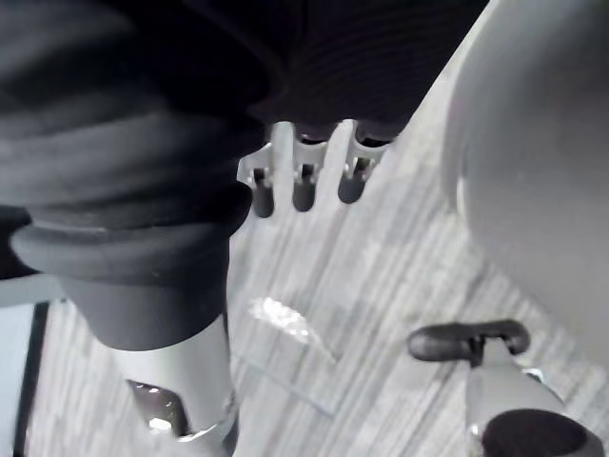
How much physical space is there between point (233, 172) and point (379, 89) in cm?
4.9

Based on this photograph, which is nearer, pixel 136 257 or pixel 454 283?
pixel 136 257

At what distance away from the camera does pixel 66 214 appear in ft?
0.165

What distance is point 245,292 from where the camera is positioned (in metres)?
0.740

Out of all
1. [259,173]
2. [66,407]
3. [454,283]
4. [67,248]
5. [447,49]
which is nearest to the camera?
[67,248]

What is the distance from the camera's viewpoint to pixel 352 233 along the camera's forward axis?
0.615 m

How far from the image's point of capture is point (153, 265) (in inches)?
2.22

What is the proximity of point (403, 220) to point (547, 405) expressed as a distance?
1.152 feet

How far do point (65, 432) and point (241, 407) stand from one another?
81.4cm

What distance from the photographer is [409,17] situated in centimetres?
6.1

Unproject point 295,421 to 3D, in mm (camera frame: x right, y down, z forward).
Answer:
(-1, 454, 718)

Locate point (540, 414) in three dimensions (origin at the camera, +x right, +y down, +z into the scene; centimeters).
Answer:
(24.4, 17.4, 28.1)

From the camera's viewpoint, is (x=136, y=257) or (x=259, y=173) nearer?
(x=136, y=257)

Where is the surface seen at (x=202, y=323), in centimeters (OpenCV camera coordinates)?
(-2.4, 2.1, 7.3)

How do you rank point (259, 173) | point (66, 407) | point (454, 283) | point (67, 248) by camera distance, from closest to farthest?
point (67, 248) < point (259, 173) < point (454, 283) < point (66, 407)

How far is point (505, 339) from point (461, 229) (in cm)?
21.1

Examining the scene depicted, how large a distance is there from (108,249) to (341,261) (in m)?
0.594

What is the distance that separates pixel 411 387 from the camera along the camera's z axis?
1.956 feet

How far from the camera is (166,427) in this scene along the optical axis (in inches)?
3.30

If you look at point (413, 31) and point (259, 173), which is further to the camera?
point (259, 173)

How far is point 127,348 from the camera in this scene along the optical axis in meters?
0.067

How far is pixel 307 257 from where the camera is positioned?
66.0 centimetres

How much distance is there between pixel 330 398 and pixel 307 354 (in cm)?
11.1
